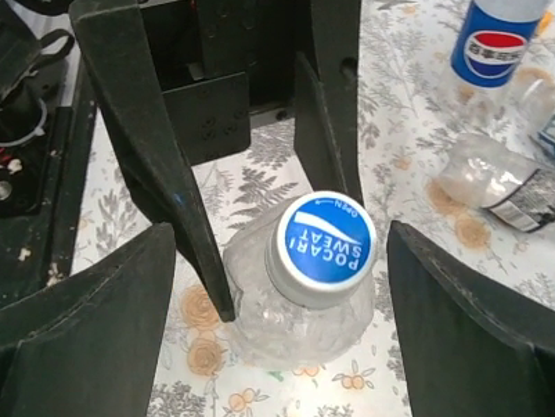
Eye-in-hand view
am i right that the cap at pixel <325, 248> is further from camera than the Pepsi bottle at pixel <505, 22>
=> no
how far away is the spot at pixel <554, 261> from the camera in this shot
(in centimetres) Digits only.
=> 46.4
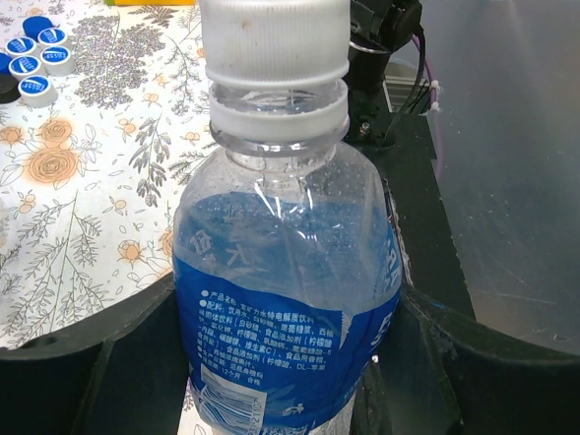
am i right that the spot at pixel <10, 399> is further from camera than the Pocari Sweat bottle at pixel <288, 281>
=> no
how far away is the spot at pixel <572, 3> from the camera in this shot
(in centimetres) Digits only.
=> 64.3
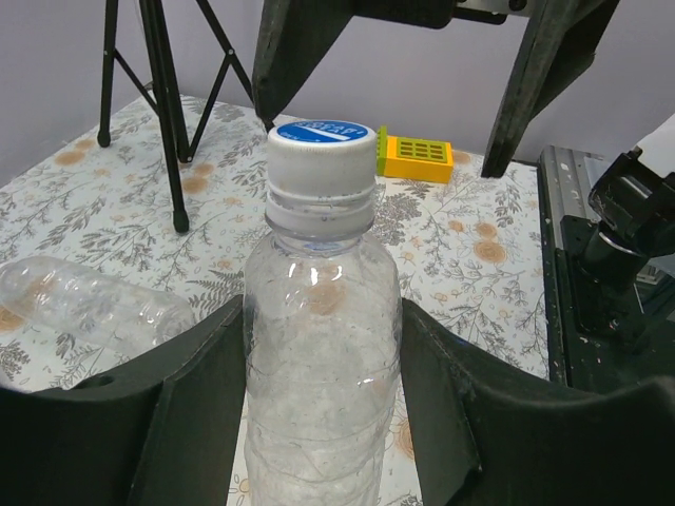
am i right that the yellow block at pixel <418, 156> is further from camera than the cap at pixel <322, 142>
=> yes
how far away is the bottle at pixel <322, 358> from the camera in this shot
(in centimetres) Digits only.
=> 11.9
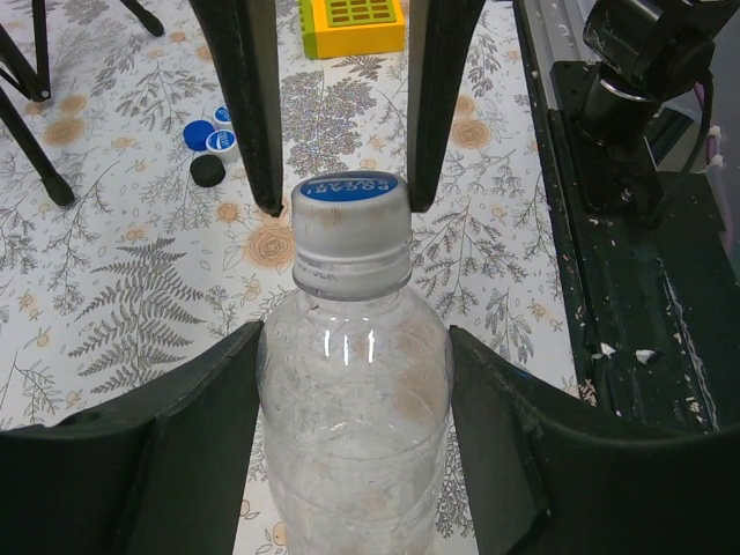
am i right that the spot at pixel <739, 330> is further from camera than the yellow block at pixel <353, 23>
=> no
how far away is the loose caps at pixel <212, 140> from the camera in this shot
(in centimetres) Digits only.
=> 42.0
